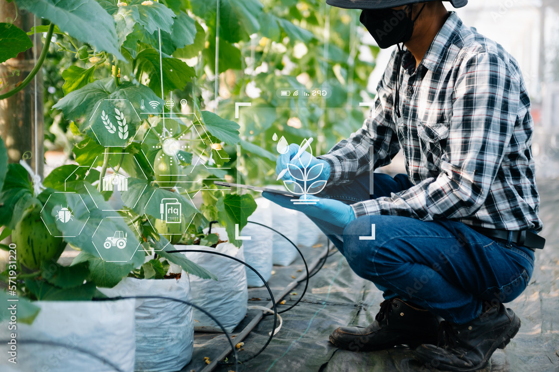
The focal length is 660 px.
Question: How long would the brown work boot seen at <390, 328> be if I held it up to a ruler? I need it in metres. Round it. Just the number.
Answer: 0.3

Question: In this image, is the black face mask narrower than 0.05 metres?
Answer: No.

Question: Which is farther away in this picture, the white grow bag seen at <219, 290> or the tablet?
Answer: white grow bag

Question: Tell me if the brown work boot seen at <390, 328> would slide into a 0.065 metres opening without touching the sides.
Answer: No.

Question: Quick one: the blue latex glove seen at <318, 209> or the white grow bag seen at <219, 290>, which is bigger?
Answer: white grow bag

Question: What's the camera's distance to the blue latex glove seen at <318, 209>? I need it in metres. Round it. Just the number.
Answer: 1.5

